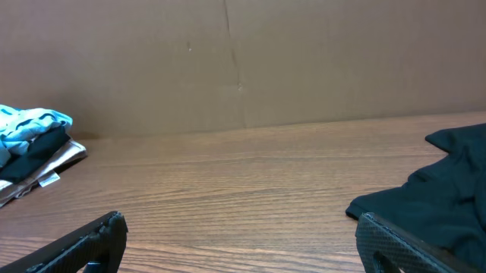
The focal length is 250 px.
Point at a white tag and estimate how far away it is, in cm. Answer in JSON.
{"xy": [49, 177], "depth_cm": 56.3}
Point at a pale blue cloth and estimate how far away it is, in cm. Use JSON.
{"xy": [24, 123], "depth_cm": 54.6}
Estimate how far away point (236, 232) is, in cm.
33.8
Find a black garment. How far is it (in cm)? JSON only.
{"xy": [23, 165], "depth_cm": 51.4}
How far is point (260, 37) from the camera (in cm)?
54.0
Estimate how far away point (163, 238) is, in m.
0.349
